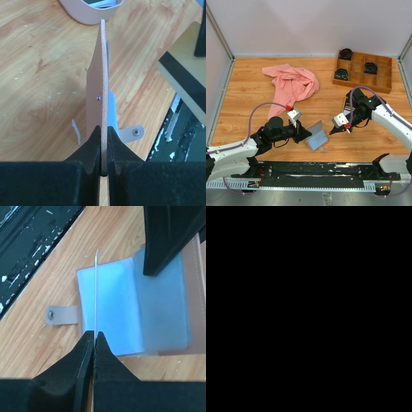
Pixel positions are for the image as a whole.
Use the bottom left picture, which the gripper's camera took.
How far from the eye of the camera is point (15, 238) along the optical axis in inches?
12.12

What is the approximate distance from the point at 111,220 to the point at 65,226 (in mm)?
63

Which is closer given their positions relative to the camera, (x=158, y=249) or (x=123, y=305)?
(x=158, y=249)

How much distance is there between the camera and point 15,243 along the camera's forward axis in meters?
0.31

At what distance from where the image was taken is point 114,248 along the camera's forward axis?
1.091 ft

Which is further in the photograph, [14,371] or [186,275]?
[14,371]

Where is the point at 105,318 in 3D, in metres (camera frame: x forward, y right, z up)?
(0.254, 0.003, -0.010)

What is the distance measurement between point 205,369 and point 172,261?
182mm

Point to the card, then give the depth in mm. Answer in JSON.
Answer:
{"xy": [96, 292], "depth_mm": 261}

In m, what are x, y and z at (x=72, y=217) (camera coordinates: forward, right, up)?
(0.330, -0.040, 0.120)

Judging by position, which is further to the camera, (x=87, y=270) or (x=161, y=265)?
(x=87, y=270)

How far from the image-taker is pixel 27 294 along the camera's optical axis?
11.69 inches

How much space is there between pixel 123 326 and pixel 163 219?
10.4 cm

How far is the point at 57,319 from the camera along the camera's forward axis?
0.969ft

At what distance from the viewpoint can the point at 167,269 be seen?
0.687 ft

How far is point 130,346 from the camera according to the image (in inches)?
9.50

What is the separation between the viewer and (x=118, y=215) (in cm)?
34.4

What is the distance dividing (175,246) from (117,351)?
11.2cm
